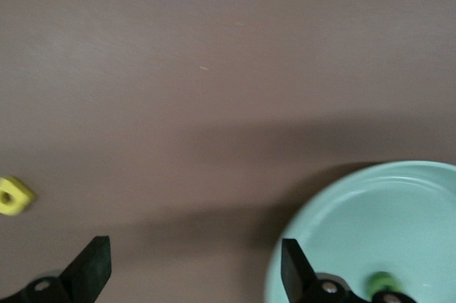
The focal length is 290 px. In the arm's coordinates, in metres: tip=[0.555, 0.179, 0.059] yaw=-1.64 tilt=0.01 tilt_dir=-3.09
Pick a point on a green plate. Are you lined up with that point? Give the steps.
Green plate: at (395, 214)
Going straight down, the gripper lands at: (202, 204)
Error right in the image ~ 0.151 m
Error up in the image ~ -0.009 m
Image right, in the arm's axes = (cos(yaw), sin(yaw)) = (cos(-1.64), sin(-1.64)) = (-0.069, -0.998)
Image up, in the arm's axes = (-sin(yaw), cos(yaw)) = (0.998, -0.069)
Move = error right * image right + error up * image up = 0.151 * (-0.069, -0.998) + (-0.009) * (0.998, -0.069) = (-0.019, -0.150) m
Target = tip + move = (0.555, 0.179) + (-0.019, -0.150) = (0.536, 0.029) m
Length of the move = sqrt((-0.019)**2 + (-0.150)**2) = 0.151 m
Lined up (within 0.02 m)? 0.151 >= 0.02, so no
